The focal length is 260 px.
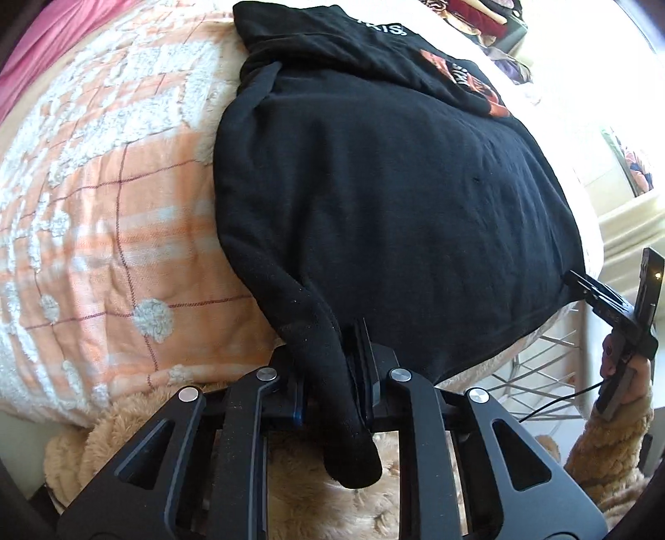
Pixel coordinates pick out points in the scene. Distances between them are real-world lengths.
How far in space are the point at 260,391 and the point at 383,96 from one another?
0.676ft

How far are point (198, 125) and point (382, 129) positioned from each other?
0.117m

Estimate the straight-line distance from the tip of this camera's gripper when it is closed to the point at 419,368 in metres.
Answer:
0.056

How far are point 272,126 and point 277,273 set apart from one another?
7.7 centimetres

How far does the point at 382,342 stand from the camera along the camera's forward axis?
127 mm

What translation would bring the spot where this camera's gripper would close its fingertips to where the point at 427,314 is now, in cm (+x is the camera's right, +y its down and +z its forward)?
(5.5, -0.7, 0.7)

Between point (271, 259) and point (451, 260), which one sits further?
point (451, 260)

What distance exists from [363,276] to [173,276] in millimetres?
94

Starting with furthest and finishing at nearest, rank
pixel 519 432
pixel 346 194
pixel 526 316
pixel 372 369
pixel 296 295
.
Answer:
1. pixel 526 316
2. pixel 346 194
3. pixel 296 295
4. pixel 372 369
5. pixel 519 432

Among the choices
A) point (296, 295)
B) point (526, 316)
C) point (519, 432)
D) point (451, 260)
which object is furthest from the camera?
point (526, 316)

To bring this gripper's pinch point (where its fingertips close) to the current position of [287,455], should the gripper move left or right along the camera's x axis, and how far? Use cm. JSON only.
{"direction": "left", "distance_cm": 2.0}

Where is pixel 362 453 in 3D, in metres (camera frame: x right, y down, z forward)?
(0.010, 0.061, 0.066)

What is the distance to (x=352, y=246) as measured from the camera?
0.416ft

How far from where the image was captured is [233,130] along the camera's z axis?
0.109 m

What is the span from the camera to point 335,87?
155 millimetres

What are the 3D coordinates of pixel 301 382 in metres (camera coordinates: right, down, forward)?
(-0.010, 0.038, 0.076)

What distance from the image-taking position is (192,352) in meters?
0.108

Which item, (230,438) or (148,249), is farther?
(148,249)

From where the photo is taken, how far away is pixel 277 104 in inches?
4.82

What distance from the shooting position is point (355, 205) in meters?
0.130

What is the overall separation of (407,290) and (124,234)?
154mm

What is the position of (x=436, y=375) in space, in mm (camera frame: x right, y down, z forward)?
(64, 68, 137)

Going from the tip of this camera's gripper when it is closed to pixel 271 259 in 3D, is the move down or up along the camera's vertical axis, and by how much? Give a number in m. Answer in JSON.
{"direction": "up", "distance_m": 0.037}

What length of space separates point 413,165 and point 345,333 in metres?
0.111

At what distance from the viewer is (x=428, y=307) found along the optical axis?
5.44 inches

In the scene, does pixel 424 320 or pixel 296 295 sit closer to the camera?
pixel 296 295

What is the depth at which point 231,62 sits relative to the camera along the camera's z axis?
0.161 m
